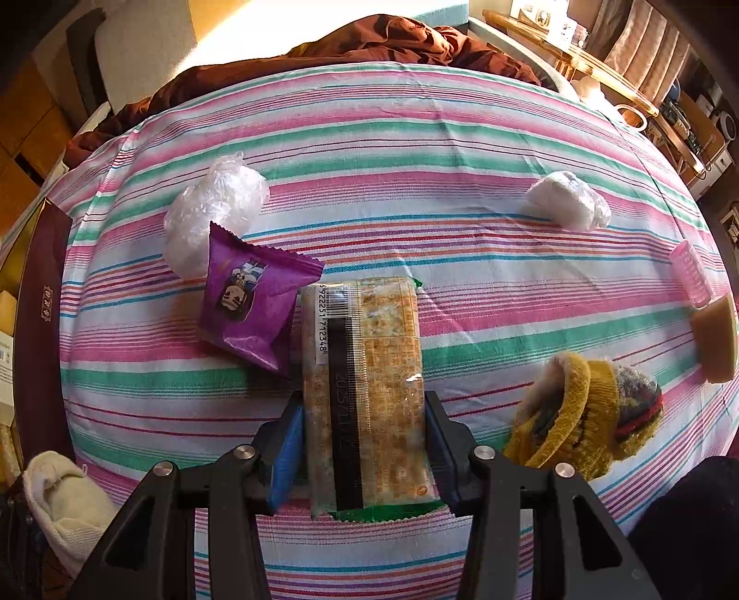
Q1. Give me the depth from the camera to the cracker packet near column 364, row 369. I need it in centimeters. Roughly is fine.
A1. Around 11 cm

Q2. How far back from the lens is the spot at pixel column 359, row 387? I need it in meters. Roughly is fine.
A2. Around 0.11 m

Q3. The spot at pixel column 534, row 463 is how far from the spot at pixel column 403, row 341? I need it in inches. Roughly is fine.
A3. Around 3 in

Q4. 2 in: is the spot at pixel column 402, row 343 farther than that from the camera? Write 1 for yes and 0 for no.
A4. 1

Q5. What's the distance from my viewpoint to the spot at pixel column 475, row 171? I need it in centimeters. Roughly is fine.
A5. Around 17 cm

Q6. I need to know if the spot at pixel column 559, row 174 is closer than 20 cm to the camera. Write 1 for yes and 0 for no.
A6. 1

